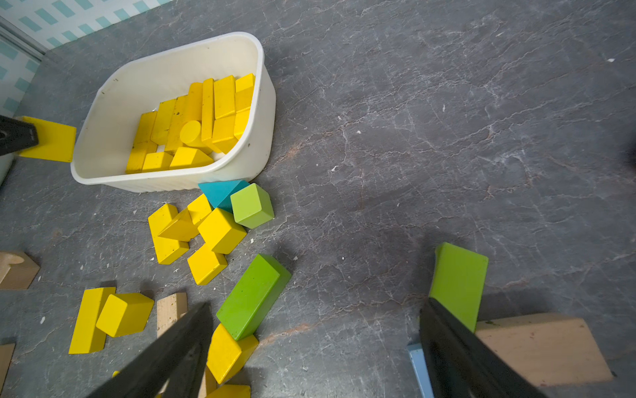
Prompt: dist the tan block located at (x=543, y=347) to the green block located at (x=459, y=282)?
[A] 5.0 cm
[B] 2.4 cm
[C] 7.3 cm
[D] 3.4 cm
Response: [A] 5.0 cm

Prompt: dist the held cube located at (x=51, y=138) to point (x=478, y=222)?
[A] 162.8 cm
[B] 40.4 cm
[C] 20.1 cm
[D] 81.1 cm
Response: [B] 40.4 cm

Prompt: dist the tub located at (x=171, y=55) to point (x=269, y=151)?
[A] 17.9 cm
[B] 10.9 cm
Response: [A] 17.9 cm

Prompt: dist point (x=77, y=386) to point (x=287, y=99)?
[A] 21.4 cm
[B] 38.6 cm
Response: [B] 38.6 cm

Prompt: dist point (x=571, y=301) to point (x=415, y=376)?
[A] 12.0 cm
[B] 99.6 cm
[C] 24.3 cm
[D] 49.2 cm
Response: [A] 12.0 cm

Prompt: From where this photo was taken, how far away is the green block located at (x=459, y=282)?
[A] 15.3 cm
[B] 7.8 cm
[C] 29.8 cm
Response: [A] 15.3 cm

